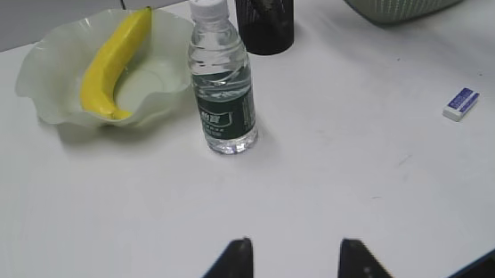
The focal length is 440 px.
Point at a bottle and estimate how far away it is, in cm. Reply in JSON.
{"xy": [218, 60], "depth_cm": 39.7}
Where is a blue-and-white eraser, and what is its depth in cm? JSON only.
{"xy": [466, 98], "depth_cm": 51.2}
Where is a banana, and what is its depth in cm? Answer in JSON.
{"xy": [117, 51], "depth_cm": 54.7}
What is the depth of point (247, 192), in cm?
44.5
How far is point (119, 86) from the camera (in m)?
0.558
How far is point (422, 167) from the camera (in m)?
0.462
